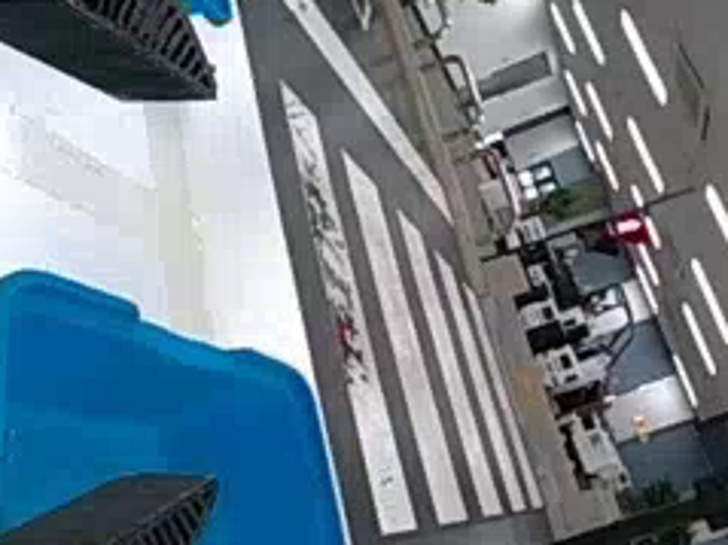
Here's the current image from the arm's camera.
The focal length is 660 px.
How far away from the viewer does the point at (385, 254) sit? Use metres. 4.05
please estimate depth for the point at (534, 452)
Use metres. 6.73
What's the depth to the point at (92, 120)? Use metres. 0.48
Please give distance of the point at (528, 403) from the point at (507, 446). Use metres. 1.79
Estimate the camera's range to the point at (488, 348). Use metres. 6.41
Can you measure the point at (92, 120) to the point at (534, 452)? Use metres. 6.85
